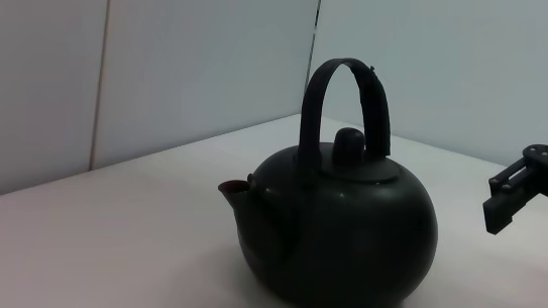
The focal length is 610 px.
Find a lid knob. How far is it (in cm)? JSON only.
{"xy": [348, 142], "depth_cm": 40.6}
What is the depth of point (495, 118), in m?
0.817
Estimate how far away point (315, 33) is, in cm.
91.7
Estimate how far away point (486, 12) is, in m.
0.812
